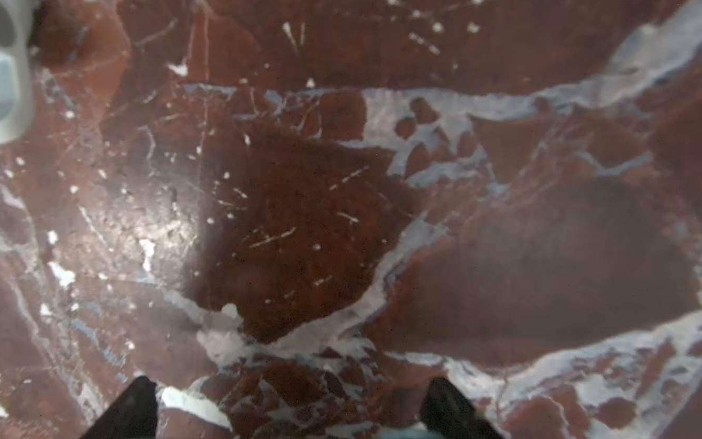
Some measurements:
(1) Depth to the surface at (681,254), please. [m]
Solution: 0.113 meters
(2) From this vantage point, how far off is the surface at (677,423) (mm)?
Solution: 144 millimeters
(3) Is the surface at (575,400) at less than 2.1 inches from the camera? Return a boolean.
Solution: false
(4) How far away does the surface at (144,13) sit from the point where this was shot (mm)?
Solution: 69 millimeters
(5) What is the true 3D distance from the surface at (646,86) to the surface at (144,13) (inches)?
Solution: 4.5 inches
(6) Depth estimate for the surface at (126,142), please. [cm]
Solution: 8.0 centimeters
